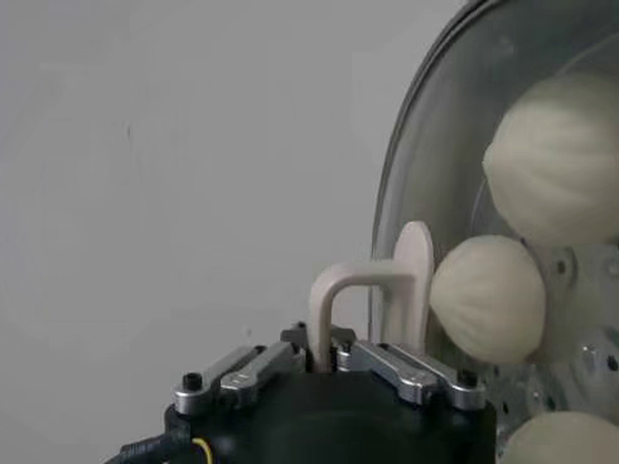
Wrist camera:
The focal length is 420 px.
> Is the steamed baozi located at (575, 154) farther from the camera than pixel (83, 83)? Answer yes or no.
No
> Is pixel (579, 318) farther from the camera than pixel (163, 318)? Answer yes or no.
No
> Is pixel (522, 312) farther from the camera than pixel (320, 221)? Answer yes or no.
No
